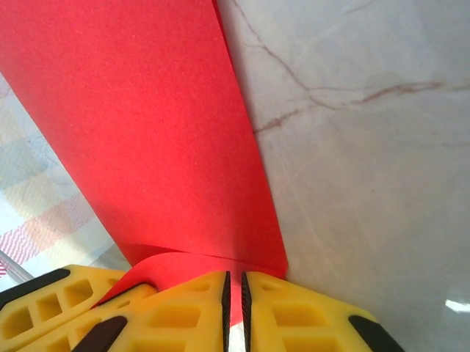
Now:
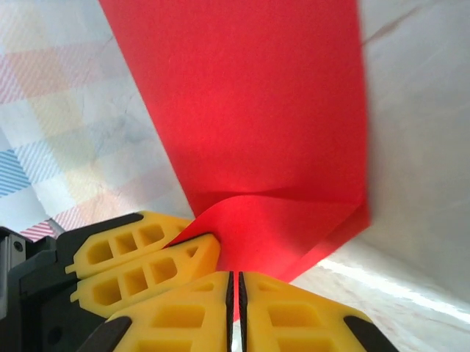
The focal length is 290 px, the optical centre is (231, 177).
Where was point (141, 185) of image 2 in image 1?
[77, 225]
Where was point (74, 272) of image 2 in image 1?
out of view
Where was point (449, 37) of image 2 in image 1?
[327, 141]
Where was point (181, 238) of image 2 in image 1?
[114, 293]
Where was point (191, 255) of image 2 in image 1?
hidden
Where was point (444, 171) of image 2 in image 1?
[341, 254]
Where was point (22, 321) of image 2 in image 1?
out of view
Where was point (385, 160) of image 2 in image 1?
[291, 237]
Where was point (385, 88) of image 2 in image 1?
[281, 175]
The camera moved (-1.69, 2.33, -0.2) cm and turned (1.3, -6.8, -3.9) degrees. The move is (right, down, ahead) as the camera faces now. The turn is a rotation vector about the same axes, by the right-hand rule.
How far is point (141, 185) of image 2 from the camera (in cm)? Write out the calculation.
Same point in image 1: (77, 225)
Lens distortion: small
Without the rotation = (77, 225) rotated by (-1.3, 6.8, 3.9) degrees = (115, 220)
Shift in y = 220 - 185 = 35 px
Pixels from centre = 220 - 177 = 43 px
Depth = (focal length × move down - pixels from centre × move ahead) / shift = (290 × 2.33 - 43 × (-0.2)) / 35 = (675.7 - (-8.6)) / 35 = 684.3 / 35 = 19.6 cm
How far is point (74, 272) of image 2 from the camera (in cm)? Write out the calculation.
Same point in image 1: out of view, so can't triangulate
Depth by eye ≈ 11.9 cm
